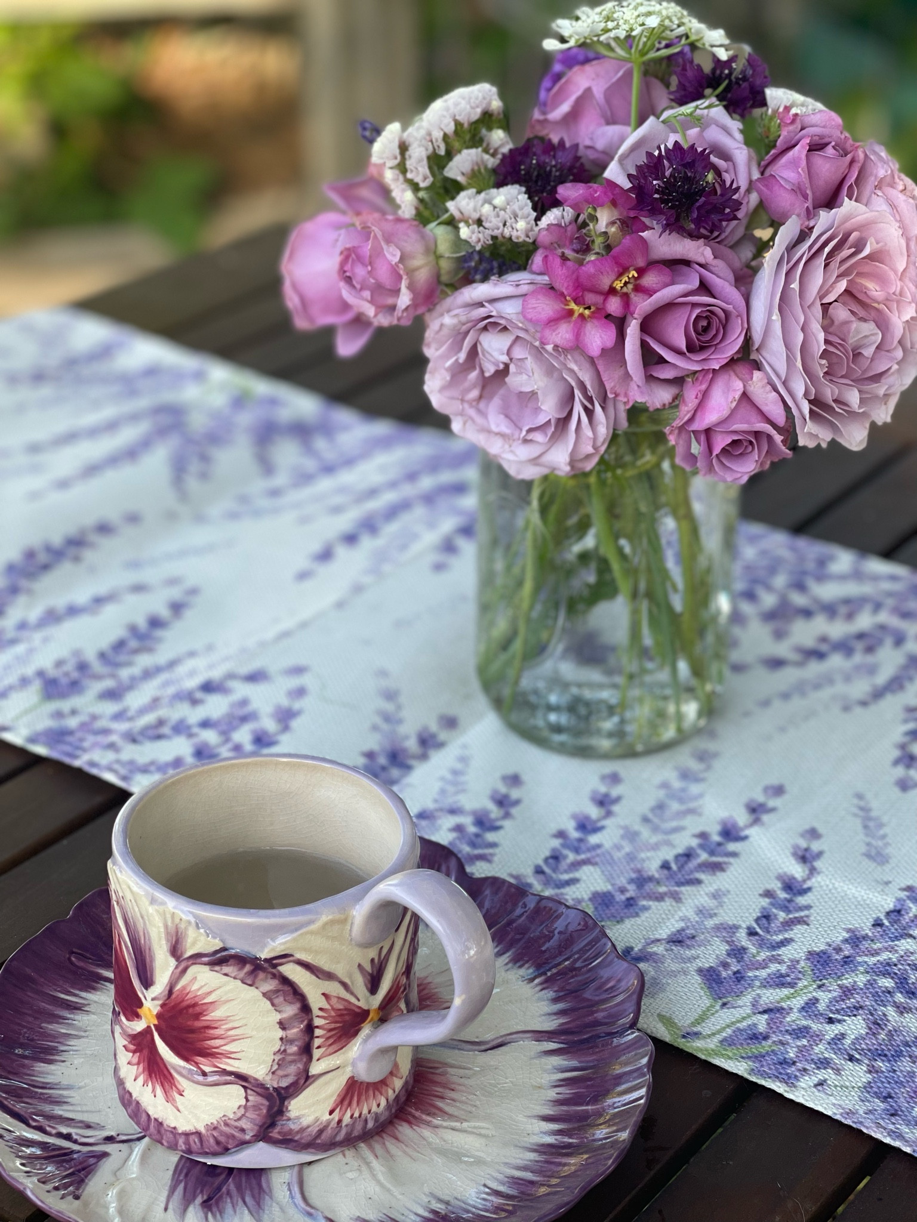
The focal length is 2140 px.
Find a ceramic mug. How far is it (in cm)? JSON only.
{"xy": [277, 975], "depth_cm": 53.5}
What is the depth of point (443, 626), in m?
0.857
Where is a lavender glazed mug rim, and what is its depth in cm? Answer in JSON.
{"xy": [263, 913], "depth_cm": 53.2}
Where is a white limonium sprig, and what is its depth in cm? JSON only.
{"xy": [439, 141], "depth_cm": 65.1}
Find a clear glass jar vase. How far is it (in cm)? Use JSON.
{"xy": [606, 598], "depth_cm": 73.9}
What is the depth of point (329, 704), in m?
0.797
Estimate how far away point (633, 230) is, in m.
0.620
